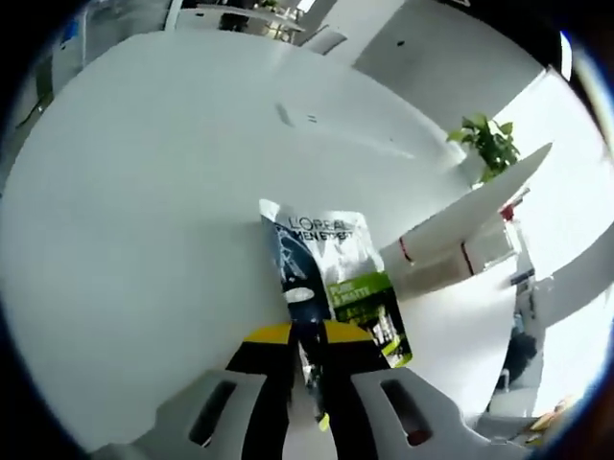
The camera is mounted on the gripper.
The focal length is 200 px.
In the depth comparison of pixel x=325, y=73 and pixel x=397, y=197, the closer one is pixel x=397, y=197.
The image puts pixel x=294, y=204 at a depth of 17 cm.
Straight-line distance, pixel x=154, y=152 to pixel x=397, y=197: 29 cm.
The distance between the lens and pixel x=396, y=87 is 210 cm.
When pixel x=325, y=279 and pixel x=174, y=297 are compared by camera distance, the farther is pixel x=325, y=279.
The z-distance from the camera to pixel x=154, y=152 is 13 cm.
